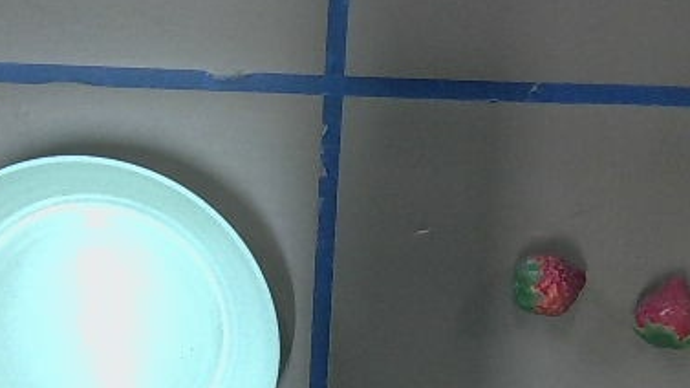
To spot the plate seen at column 81, row 301 near the end of an edge-to-edge sweep of the photo, should the sweep begin at the right or left edge?
A. right
B. left
Answer: A
Stitching this image onto the left end of a panorama, would the plate seen at column 81, row 301 sit nearer the stitch line than the far edge?
A. no
B. yes
Answer: A
